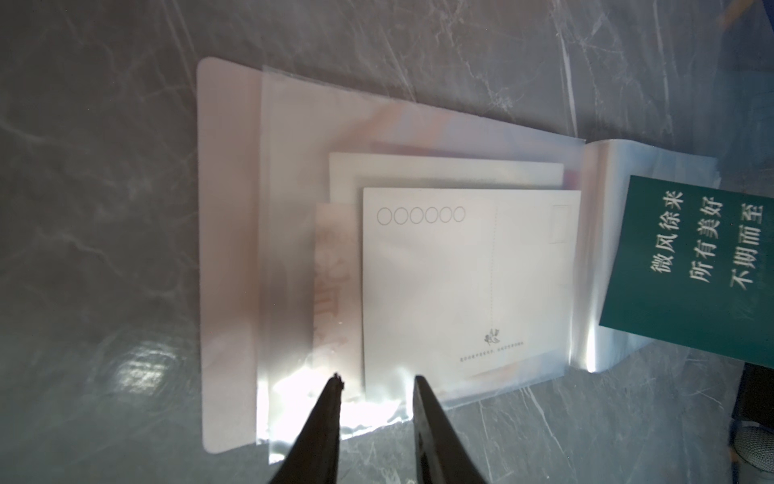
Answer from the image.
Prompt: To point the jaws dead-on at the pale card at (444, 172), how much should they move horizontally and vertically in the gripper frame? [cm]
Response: right: 3; up: 5

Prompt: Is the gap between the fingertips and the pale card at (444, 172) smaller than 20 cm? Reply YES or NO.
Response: YES

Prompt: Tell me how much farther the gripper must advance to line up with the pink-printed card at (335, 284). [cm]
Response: 4

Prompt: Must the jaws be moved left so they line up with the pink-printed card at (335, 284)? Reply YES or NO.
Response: YES

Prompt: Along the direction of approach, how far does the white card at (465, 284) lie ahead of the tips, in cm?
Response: 5

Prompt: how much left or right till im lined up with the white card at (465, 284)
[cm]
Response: right: 4

